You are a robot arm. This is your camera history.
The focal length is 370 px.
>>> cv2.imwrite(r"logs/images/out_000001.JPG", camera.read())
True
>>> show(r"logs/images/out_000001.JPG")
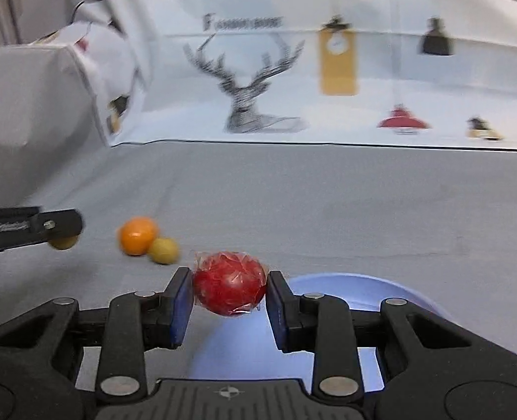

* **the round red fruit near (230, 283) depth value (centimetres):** 13.5
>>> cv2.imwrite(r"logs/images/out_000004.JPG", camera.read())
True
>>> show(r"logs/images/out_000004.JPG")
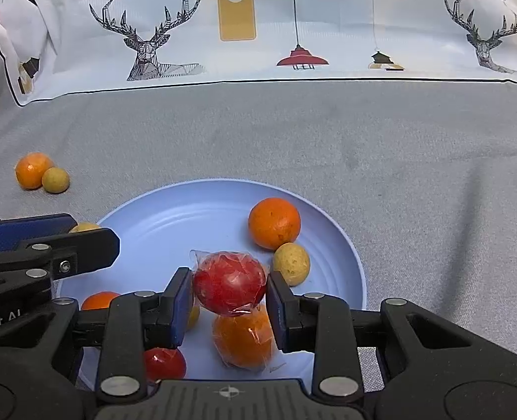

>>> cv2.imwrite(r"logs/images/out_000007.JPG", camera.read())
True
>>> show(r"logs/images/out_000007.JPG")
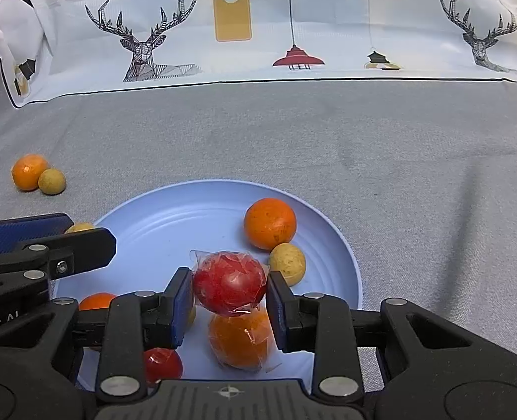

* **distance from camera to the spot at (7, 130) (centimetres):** 43.5
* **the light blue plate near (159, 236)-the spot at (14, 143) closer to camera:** light blue plate near (159, 236)
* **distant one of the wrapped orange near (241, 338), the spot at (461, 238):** spot at (461, 238)
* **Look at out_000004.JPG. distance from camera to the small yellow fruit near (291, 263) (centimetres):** 24.6
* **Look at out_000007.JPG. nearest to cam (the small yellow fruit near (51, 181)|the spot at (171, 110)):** small yellow fruit near (51, 181)
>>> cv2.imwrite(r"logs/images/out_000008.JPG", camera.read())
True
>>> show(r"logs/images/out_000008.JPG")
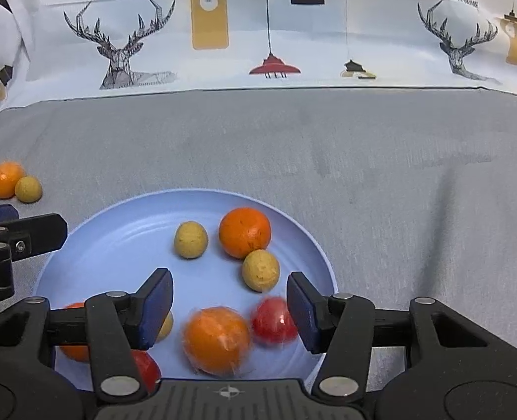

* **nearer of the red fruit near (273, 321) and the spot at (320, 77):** red fruit near (273, 321)
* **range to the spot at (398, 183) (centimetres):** 35.6
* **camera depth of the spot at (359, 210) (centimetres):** 32.6
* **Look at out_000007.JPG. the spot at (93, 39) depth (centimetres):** 55.0
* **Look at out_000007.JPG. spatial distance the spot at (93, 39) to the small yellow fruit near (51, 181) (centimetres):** 36.0
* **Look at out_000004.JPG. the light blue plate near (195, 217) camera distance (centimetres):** 29.9
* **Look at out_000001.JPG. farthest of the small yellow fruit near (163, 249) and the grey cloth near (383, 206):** grey cloth
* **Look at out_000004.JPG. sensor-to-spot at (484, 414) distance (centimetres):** 4.7
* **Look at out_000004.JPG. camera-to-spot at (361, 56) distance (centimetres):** 56.2
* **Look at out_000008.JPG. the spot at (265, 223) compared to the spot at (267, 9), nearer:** spot at (265, 223)
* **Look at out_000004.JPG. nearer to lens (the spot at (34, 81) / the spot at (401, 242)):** spot at (401, 242)
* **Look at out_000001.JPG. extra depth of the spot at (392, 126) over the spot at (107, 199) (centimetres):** 10.9
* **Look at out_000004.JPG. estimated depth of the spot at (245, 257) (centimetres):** 14.7
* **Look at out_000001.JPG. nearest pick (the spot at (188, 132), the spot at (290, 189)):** spot at (290, 189)
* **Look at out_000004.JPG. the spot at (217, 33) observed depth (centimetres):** 57.6
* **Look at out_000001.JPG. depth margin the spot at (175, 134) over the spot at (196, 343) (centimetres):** 27.6
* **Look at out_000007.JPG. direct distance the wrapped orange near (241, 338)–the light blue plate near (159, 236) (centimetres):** 12.6
